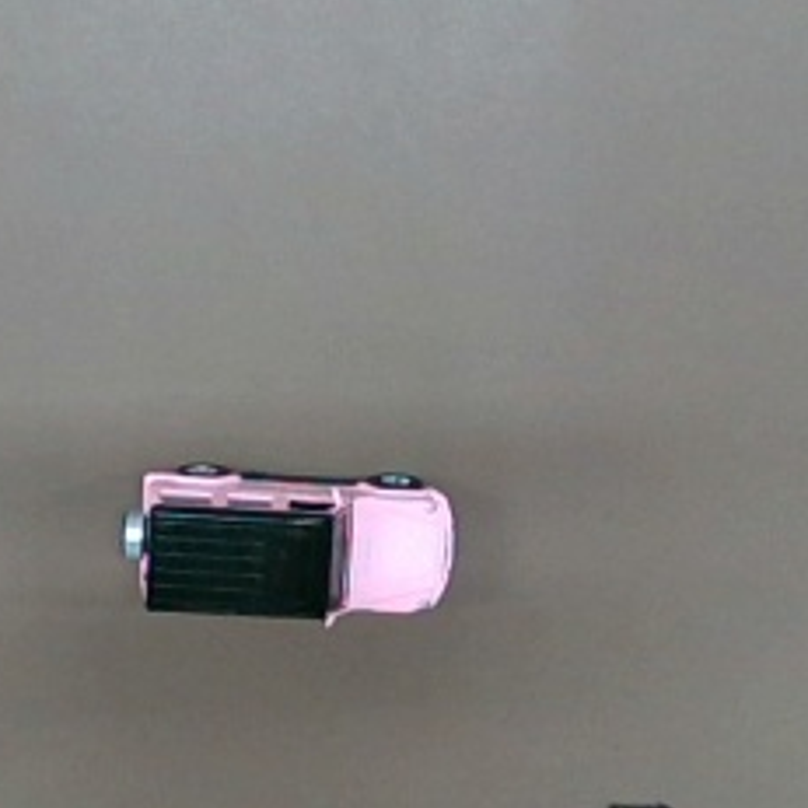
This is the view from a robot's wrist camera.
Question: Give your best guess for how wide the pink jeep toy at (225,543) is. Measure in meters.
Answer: Somewhere near 0.055 meters.

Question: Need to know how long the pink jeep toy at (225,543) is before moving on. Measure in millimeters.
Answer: I'd guess 128 millimeters.

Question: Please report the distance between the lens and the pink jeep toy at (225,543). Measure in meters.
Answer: The camera is 0.519 meters from the pink jeep toy at (225,543).

